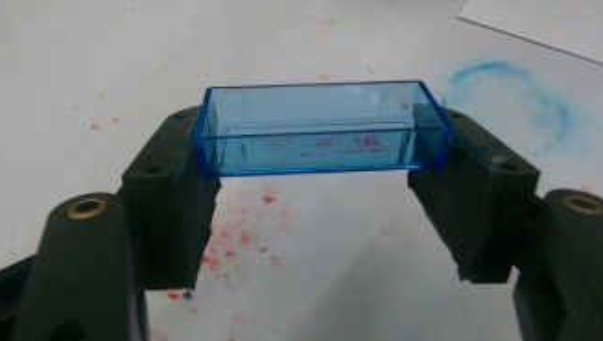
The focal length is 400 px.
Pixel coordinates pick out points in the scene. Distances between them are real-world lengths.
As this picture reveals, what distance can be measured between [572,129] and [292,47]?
0.416ft

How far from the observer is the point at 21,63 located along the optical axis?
0.250 metres

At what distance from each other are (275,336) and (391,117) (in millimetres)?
86

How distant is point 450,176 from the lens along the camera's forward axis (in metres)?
0.085

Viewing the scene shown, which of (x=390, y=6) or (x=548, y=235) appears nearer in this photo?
(x=548, y=235)

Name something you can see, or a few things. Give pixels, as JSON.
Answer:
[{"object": "cover", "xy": [321, 131]}]

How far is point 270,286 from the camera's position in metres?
0.143

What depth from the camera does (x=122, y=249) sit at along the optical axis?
0.200 ft

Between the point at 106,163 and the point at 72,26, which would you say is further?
the point at 72,26

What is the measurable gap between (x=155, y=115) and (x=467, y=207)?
0.163 meters

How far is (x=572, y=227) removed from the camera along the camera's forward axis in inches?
2.54

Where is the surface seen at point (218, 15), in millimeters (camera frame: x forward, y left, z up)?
(229, 48, 90)

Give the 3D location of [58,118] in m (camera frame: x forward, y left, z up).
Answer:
(0.214, 0.133, 0.028)

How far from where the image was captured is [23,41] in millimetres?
263

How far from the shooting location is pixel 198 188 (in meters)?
0.084

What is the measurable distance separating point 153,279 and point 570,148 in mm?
145

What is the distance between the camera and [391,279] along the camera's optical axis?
135 mm

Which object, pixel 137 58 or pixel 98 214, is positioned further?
pixel 137 58
